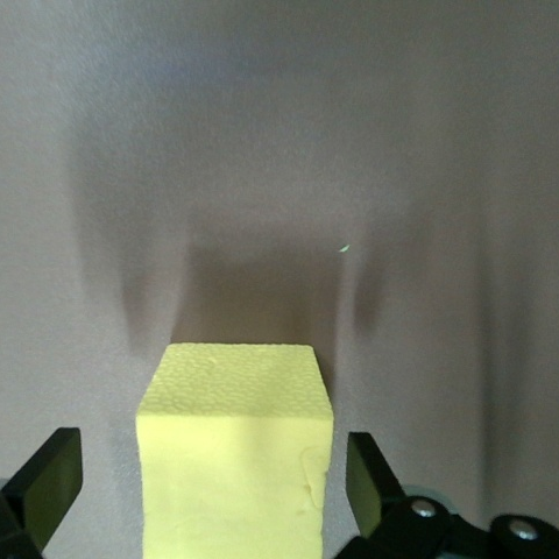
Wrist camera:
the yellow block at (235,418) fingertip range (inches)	1.6
